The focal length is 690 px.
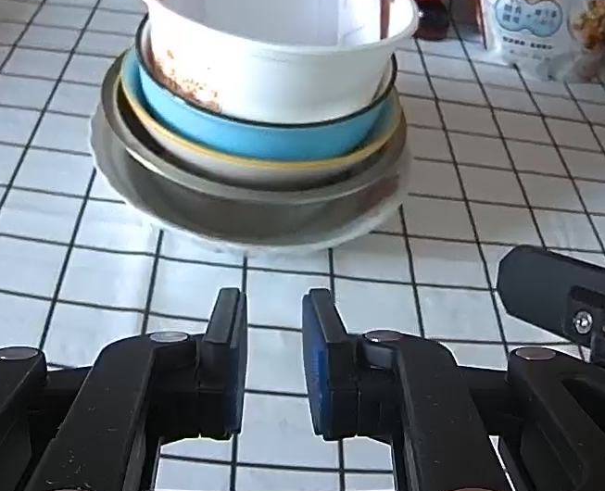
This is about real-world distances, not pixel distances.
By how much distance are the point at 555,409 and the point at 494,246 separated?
1.117ft

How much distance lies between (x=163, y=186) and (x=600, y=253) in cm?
27.9

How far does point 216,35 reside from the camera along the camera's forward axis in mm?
287

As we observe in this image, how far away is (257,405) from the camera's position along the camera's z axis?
0.304 metres

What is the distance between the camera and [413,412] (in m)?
0.083

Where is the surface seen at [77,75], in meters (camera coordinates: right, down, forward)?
(-0.161, -0.119, 0.468)

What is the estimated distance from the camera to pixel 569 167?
1.627ft

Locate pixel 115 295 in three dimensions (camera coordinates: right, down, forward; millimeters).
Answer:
(-91, 26, 332)

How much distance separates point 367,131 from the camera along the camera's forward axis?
13.42 inches

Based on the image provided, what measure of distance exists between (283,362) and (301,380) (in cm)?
1.2

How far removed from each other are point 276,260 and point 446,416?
28.9cm

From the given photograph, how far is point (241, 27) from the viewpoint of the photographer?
0.350 metres

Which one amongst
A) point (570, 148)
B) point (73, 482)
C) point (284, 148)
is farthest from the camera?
point (570, 148)

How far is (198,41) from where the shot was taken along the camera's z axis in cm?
29.5

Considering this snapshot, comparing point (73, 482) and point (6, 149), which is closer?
point (73, 482)

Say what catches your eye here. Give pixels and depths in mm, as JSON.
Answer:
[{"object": "blue bowl", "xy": [267, 133], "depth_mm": 315}, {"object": "metal bowl", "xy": [258, 207], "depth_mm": 327}, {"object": "white bowl", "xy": [276, 69], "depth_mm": 297}]

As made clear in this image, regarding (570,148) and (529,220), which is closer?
(529,220)

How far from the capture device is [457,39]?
622mm
